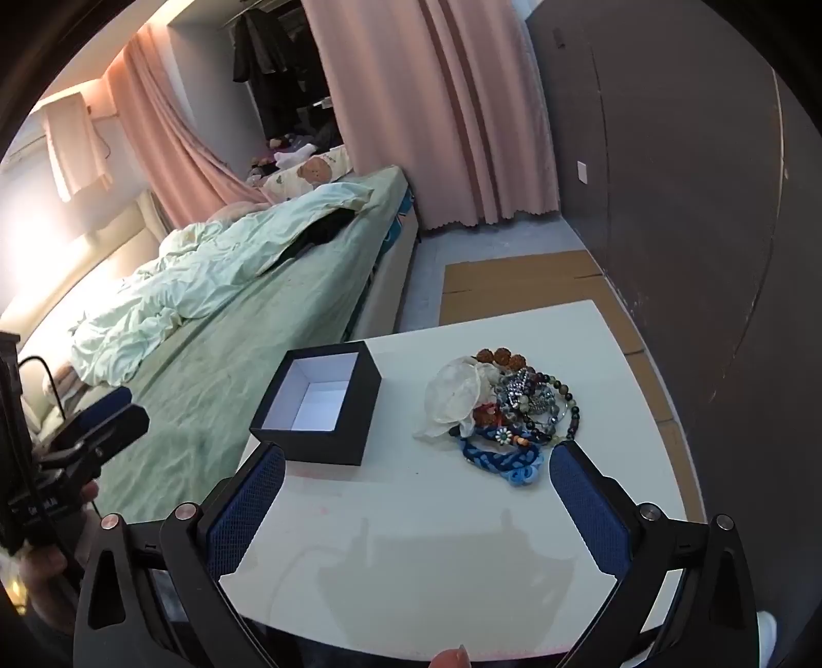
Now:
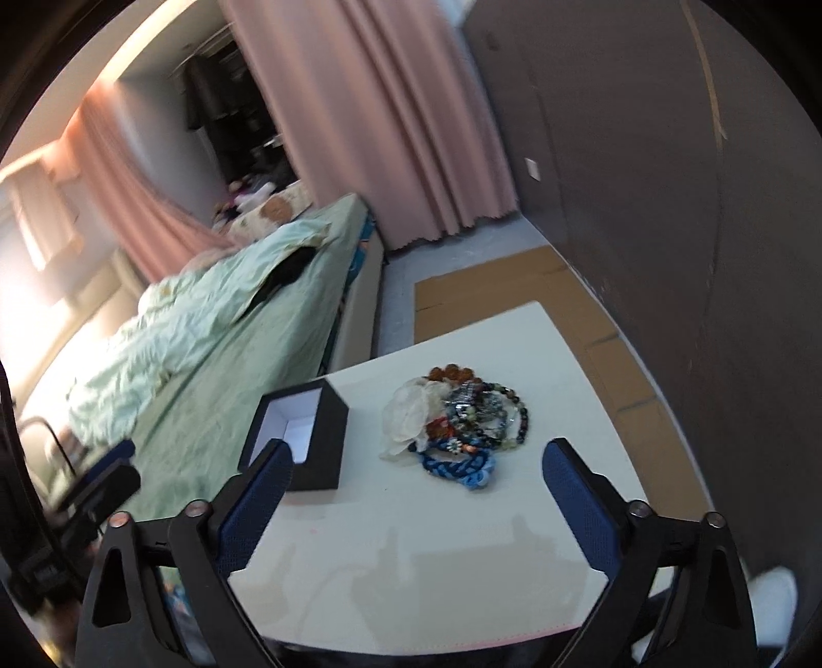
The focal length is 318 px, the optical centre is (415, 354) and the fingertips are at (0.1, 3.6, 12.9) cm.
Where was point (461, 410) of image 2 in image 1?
[513, 398]
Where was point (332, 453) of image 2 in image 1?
[360, 425]
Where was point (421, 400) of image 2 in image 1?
[473, 381]
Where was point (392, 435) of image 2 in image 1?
[433, 415]
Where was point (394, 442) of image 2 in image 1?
[434, 422]
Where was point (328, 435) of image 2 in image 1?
[358, 404]
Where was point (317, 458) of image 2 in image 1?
[345, 427]
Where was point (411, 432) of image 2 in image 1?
[457, 415]
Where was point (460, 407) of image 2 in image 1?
[512, 395]
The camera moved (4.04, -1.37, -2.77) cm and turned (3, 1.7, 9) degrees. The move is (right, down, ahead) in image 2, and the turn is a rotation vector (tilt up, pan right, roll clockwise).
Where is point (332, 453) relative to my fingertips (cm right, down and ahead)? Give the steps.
Match in image 1: (360, 425)
Lens distortion: too large to triangulate
Depth: about 32.3 cm
Right of the camera: about -8.9 cm
Down from the camera: about 10.7 cm
Offset = (right, down, depth) - fingertips = (-8.9, 10.7, 32.3) - (0.1, 3.6, 12.9) = (-9.0, 7.1, 19.4) cm
Between the fingers? no
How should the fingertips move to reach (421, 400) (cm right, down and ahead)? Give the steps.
Match in image 1: (473, 381)
Lens distortion: small
Without the rotation = (473, 381) rotated by (-3, -1.7, -9) degrees = (468, 389)
Disparity in x = 468 - 421 = 47 px
Pixels from centre = 468 - 415 = 53 px
Depth = (focal length * move right - pixels from centre * move ahead) / disparity = (318 * 4.04 - 53 * (-2.77)) / 47 = (1284.72 - (-146.81)) / 47 = 1431.53 / 47 = 30.5 cm
Right of the camera = (x - centre x) * depth / focal length = (421 - 415) * 30.5 / 318 = 0.6 cm
Down from the camera = (y - centre y) * depth / focal length = (400 - 354) * 30.5 / 318 = 4.4 cm
Offset = (right, down, depth) - fingertips = (0.6, 4.4, 30.5) - (0.1, 3.6, 12.9) = (0.5, 0.8, 17.6) cm
Between the fingers? no
